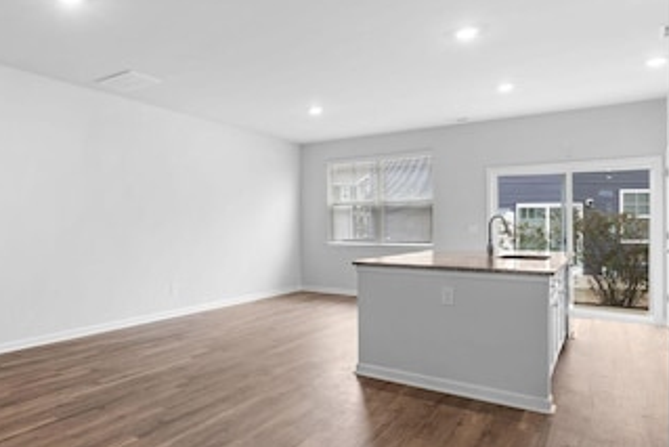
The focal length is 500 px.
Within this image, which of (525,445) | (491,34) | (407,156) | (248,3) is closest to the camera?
(525,445)

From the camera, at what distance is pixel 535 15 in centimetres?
395

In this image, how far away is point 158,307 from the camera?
5629mm

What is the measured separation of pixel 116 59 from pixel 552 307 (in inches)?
151

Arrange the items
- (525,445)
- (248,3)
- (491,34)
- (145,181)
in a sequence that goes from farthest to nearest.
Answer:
(145,181) > (491,34) > (248,3) > (525,445)

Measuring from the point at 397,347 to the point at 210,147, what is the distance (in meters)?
4.02

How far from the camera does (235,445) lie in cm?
246

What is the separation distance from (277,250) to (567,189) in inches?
156

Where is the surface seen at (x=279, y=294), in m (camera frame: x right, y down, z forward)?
(-0.96, 1.14, 7.95)

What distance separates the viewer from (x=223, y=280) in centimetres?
676

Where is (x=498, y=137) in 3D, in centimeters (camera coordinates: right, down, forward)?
(202, -114, 740)

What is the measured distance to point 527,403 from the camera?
10.9 ft

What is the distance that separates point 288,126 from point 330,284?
107 inches

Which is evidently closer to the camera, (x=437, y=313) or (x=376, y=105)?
(x=437, y=313)

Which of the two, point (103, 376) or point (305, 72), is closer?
point (103, 376)

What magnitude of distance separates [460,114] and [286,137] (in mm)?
2585

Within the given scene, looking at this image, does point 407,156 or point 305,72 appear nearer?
point 305,72

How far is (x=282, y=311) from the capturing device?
643 centimetres

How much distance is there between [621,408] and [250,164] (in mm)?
5299

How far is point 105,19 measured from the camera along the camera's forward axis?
3.28 m

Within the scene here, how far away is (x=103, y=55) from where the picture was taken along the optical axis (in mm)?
3934

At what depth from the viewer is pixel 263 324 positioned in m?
5.59

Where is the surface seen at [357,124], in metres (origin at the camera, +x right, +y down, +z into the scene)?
(0.21, -1.38, 7.34)
